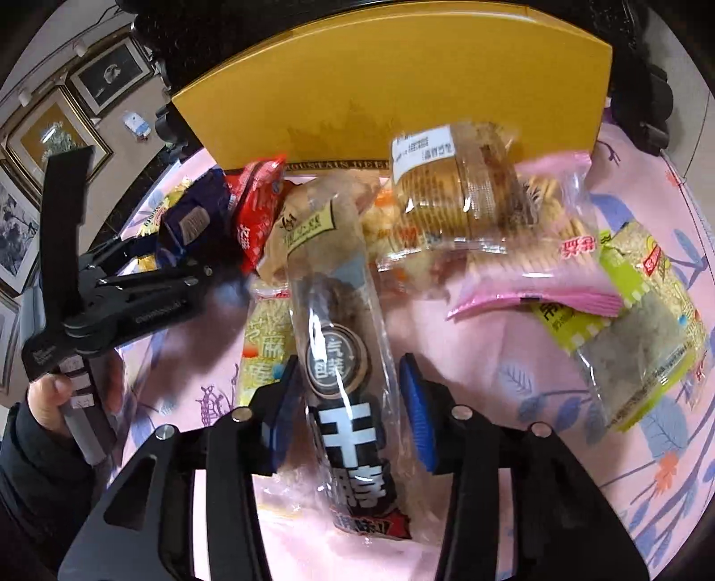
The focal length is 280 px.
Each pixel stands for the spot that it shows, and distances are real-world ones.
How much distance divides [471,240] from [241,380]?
0.12m

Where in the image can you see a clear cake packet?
(456,188)

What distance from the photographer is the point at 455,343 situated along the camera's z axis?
4.80 inches

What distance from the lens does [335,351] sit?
0.09 metres

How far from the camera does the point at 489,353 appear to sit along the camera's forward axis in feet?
0.38

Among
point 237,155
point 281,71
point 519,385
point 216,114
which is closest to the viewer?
point 519,385

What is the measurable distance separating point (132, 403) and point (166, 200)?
0.619 feet

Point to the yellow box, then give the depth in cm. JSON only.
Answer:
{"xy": [402, 90], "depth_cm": 11.9}

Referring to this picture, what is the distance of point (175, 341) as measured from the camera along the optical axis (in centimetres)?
17.2

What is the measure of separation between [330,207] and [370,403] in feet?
0.28

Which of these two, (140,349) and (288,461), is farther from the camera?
(140,349)

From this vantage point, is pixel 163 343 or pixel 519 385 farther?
pixel 163 343

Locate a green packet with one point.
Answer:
(635,322)

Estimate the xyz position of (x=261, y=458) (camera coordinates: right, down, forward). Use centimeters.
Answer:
(-2.6, 4.6, 6.3)

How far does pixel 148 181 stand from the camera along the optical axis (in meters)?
2.42

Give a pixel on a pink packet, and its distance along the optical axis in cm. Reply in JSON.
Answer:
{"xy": [559, 268], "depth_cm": 8.9}

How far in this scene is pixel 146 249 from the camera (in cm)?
17.6

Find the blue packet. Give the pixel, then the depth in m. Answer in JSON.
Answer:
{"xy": [188, 224], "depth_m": 0.130}

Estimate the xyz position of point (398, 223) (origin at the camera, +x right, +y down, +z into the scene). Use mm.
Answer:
(18, -29, 113)

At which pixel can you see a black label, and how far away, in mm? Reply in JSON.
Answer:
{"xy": [340, 358], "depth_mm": 92}

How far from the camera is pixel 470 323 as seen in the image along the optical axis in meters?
0.12

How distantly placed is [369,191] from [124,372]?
0.25m

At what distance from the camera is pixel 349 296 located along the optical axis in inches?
3.95
